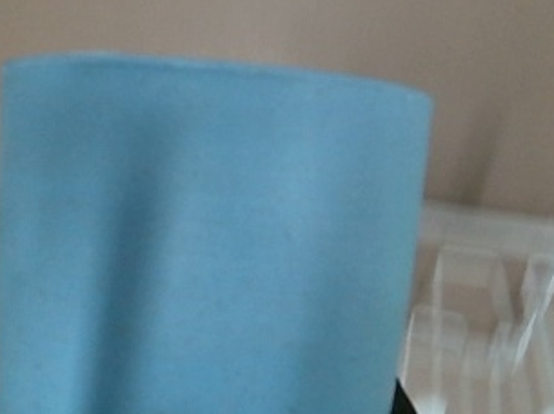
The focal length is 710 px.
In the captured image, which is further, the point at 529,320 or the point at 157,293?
the point at 529,320

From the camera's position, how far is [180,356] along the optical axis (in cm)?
11.0

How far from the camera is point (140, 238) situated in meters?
0.106

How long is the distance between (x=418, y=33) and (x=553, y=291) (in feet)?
0.774

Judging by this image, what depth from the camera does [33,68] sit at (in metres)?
0.108

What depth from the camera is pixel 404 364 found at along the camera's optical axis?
0.607 m

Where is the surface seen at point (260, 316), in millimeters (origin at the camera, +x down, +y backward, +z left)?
(17, -110, 3)

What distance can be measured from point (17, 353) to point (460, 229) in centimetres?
43.0

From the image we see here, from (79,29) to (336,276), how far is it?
378mm

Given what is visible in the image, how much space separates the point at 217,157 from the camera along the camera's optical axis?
4.06 inches

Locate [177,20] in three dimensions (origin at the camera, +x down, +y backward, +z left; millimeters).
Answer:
(-117, -432, 63)

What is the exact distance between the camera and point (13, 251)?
0.116 metres

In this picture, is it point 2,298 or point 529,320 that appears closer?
point 2,298

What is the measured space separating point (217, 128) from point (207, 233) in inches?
0.63

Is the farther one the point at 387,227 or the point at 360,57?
the point at 360,57

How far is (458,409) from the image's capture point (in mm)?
641

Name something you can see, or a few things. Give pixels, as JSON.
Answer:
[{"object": "white wire cup holder", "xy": [494, 329]}]

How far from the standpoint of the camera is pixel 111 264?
108mm
